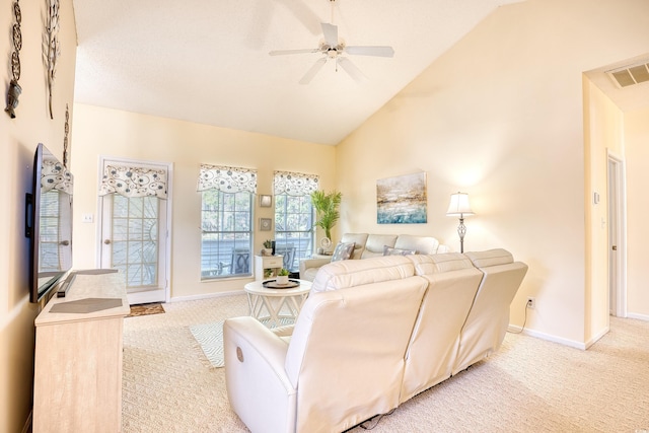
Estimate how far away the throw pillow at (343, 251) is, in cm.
462.9
